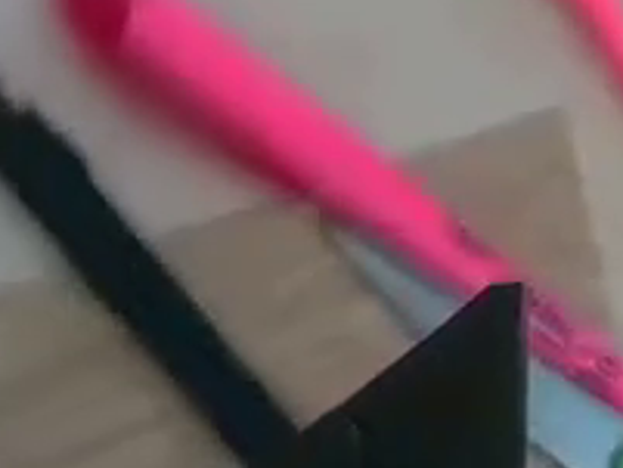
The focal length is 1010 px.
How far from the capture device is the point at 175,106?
0.162 m

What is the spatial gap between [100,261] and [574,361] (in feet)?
0.288

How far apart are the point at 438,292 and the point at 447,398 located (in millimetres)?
105

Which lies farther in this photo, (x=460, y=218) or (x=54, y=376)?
(x=460, y=218)

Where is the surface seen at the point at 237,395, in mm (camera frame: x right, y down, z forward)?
(-10, 25, 169)

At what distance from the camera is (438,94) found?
7.21 inches

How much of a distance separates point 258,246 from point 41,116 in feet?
0.124

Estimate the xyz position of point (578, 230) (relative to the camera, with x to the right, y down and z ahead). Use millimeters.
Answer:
(53, 0, 195)

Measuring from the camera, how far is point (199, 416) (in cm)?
16.8

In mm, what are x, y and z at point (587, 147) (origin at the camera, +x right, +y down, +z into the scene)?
(55, -17, 196)

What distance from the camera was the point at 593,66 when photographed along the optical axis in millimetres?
196

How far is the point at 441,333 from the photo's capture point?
9.1 cm

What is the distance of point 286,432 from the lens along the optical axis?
17.2cm

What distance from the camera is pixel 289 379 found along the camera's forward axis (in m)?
0.175

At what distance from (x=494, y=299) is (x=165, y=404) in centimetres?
8.0

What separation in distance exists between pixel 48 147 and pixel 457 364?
90mm

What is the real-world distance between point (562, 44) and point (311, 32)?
0.052m

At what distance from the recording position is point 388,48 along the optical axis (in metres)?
0.179

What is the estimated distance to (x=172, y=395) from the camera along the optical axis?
167mm
